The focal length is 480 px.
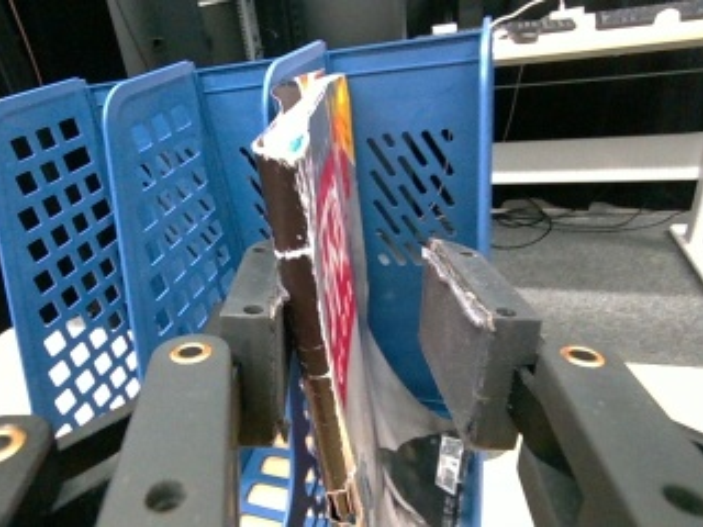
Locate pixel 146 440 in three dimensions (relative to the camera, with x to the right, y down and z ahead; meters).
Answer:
(-0.024, 0.020, 0.053)

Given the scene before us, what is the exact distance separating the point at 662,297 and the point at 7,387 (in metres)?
1.62

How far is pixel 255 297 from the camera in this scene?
0.08m

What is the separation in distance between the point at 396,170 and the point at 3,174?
219mm

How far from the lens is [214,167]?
0.981ft

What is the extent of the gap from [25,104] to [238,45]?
169.3 cm

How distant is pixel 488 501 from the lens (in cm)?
31.5

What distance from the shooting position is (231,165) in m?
0.30

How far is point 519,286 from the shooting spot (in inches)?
63.63

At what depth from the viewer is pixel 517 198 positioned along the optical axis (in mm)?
2064

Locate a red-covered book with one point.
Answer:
[324, 308]

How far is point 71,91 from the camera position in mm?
288

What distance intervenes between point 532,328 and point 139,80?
23.1cm

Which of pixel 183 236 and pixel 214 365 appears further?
pixel 183 236

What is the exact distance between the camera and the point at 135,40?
4.068 ft

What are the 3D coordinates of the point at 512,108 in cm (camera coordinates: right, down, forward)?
(55.2, -53.3, 167.5)

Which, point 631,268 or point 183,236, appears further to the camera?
point 631,268

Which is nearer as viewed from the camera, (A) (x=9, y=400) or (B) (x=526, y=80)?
(A) (x=9, y=400)
